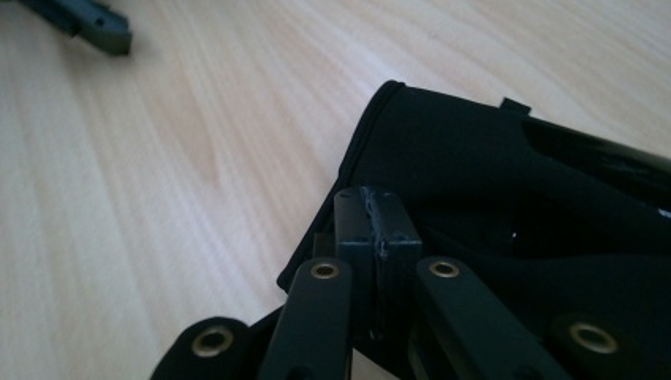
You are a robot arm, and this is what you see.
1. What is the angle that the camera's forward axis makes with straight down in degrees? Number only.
25
